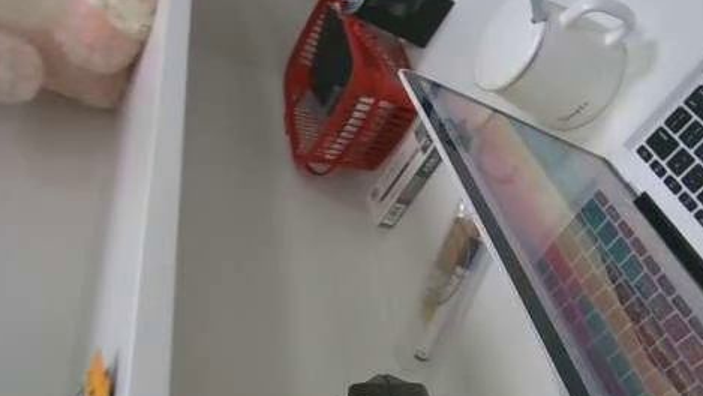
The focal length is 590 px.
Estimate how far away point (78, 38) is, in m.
0.52
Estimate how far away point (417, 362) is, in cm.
64.7
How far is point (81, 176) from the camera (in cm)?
62.0
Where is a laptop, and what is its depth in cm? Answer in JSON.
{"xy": [669, 263], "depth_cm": 37.6}
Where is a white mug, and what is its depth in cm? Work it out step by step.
Pixel: (555, 62)
Opposite edges: (481, 41), (623, 72)
Size in pixels = sqrt((623 - 481)^2 + (72 - 41)^2) = 145 px
Real size: about 11.9 cm
Depth = focal length * real size / size in pixels = 590 * 11.9 / 145 = 48.4 cm
